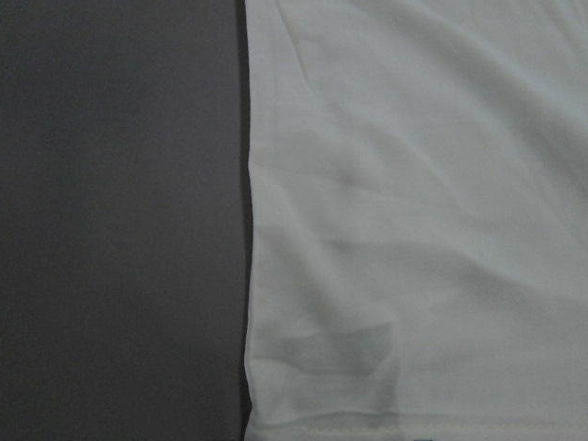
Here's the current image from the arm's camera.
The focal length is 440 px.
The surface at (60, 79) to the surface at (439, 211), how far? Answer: Roughly 14.8 cm
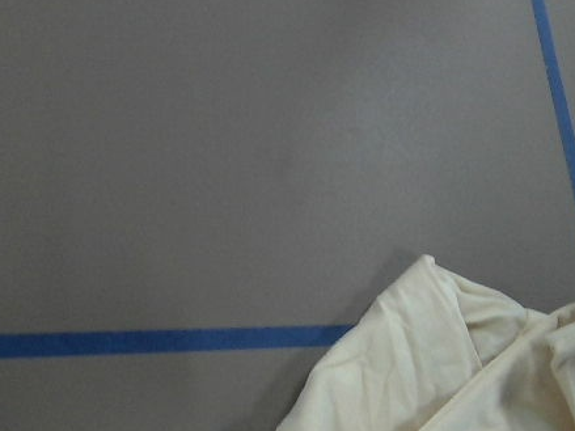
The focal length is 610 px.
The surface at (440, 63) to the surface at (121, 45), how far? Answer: Roughly 17.4 cm
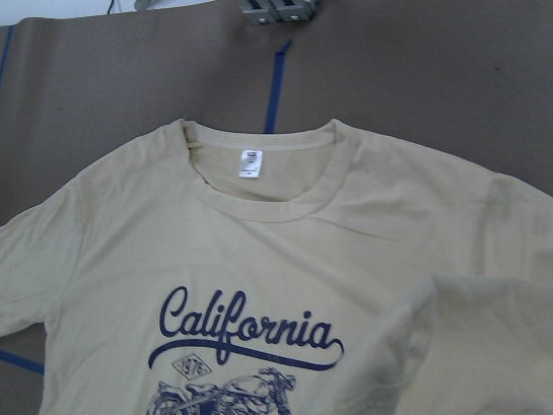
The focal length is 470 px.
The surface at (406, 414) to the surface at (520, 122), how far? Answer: Roughly 22.5 cm
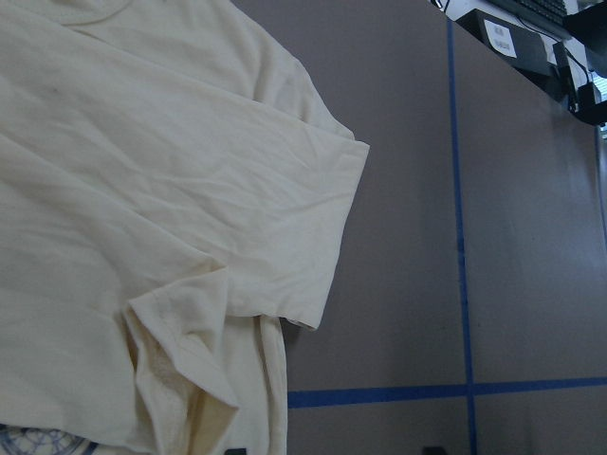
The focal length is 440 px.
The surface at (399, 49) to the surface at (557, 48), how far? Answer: Roughly 63.6 cm
